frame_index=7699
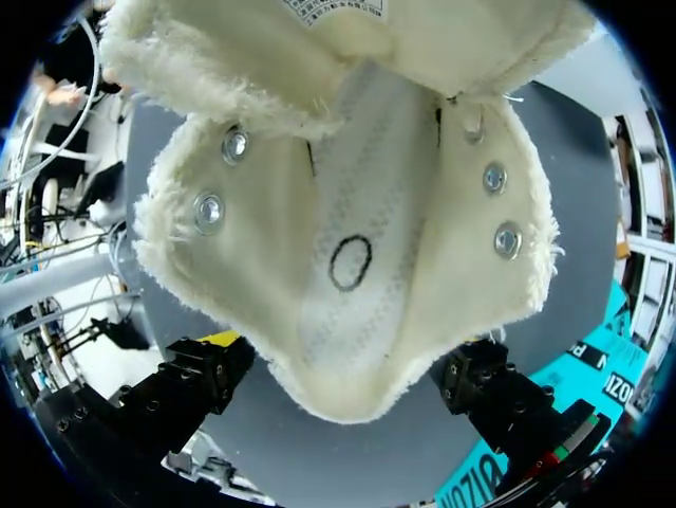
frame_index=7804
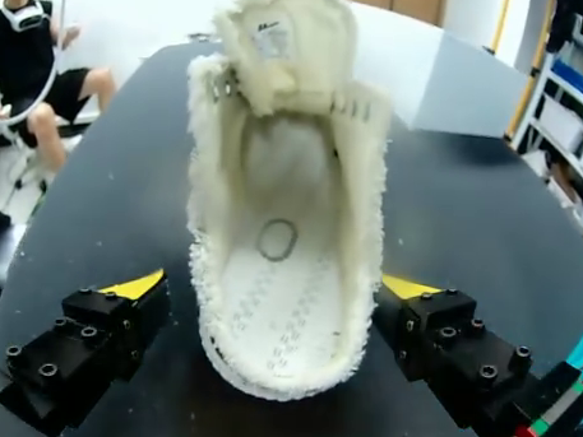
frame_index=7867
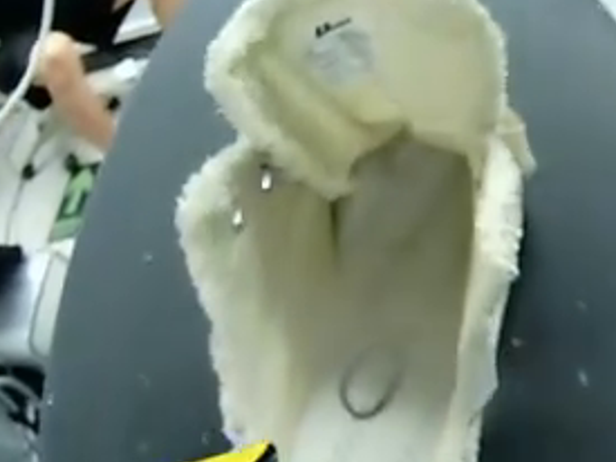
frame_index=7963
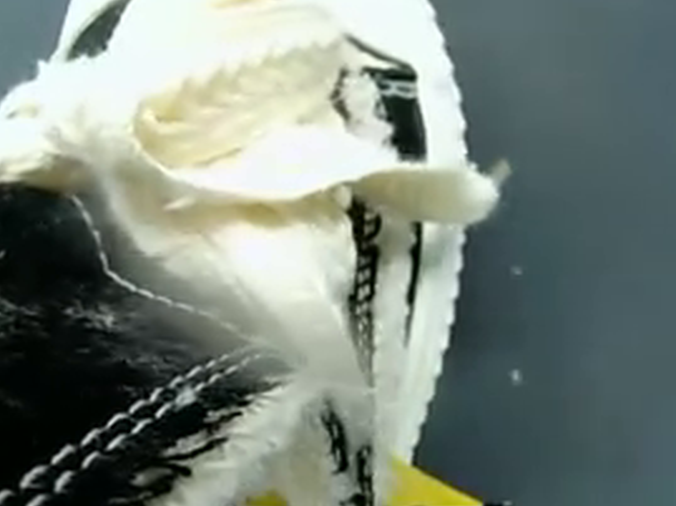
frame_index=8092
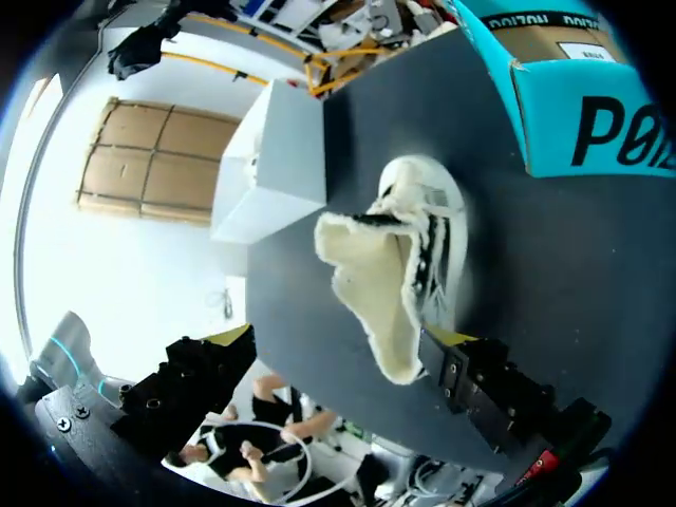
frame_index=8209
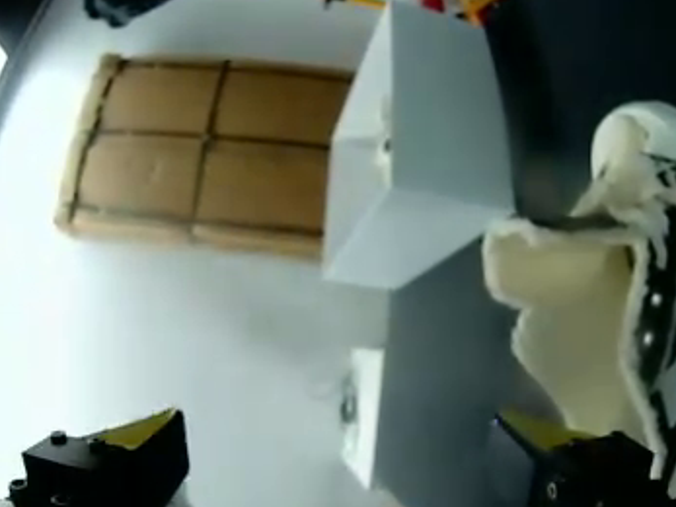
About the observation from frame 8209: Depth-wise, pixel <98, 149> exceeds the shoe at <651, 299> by 131.3 centimetres.
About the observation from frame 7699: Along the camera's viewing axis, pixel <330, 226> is 12.5 centimetres out.
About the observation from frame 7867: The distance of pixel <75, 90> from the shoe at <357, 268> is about 134.7 centimetres.
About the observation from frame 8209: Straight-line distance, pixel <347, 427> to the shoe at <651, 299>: 146.6 centimetres.
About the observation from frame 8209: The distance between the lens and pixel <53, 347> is 137.9 centimetres.
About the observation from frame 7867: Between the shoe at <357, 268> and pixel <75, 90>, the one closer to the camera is the shoe at <357, 268>.
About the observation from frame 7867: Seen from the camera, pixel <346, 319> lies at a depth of 20.0 centimetres.
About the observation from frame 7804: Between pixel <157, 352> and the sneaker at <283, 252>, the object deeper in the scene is the sneaker at <283, 252>.
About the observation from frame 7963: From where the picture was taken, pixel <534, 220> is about 16.2 centimetres away.
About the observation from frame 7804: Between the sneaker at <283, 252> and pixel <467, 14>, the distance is 208.0 centimetres.
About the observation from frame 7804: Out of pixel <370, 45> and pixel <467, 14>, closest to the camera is pixel <370, 45>.
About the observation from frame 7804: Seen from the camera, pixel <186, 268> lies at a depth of 14.5 centimetres.
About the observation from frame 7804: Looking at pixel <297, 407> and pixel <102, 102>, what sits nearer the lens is pixel <297, 407>.
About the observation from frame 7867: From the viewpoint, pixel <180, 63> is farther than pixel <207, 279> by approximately 22.0 centimetres.
